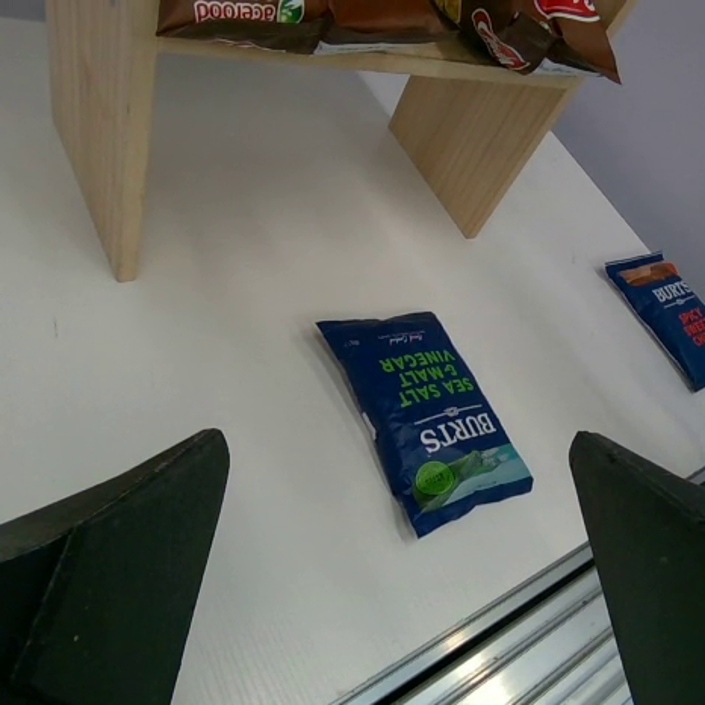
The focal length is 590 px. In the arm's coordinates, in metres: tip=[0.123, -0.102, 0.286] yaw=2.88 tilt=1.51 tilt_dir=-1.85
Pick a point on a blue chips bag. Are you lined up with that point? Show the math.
Blue chips bag: pixel (450, 460)
Spot straight below the gripper: (222, 655)
Gap right in the image ≈ 0.144 m
Gap up in the image ≈ 0.151 m
Image right, in the arm's axes = (cos(yaw), sin(yaw)) = (cos(2.88), sin(2.88)) = (-0.966, 0.259)
Image up, in the arm's axes = (-sin(yaw), cos(yaw)) = (-0.259, -0.966)
Move = gap right × image right + gap up × image up = 0.144 × (-0.966, 0.259) + 0.151 × (-0.259, -0.966) = (-0.178, -0.109) m
New position = tip + move = (0.123, -0.102) + (-0.178, -0.109) = (-0.055, -0.211) m
Distance to move = √((-0.178)² + (-0.109)²) = 0.209 m
Lined up (within 0.02 m)? 0.209 ≥ 0.02, so no
